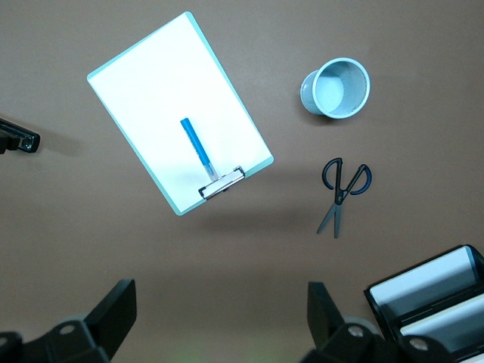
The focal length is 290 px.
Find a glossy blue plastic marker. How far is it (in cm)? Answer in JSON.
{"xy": [185, 122], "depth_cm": 53.5}
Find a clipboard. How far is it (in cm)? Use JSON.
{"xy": [167, 79], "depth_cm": 53.0}
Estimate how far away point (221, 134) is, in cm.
55.3
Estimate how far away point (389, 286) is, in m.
0.603
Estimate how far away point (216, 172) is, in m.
0.567
